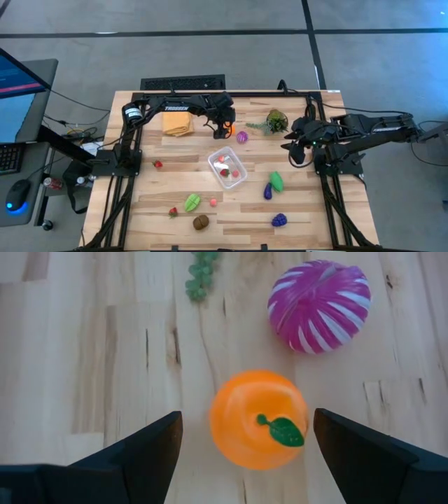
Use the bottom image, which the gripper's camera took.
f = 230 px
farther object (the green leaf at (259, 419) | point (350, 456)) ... the green leaf at (259, 419)
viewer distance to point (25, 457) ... 0.15 m
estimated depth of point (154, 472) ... 0.08 m
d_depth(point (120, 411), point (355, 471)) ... 0.08 m
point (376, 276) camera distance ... 0.16 m
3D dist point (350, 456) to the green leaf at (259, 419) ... 0.04 m
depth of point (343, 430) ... 0.08 m
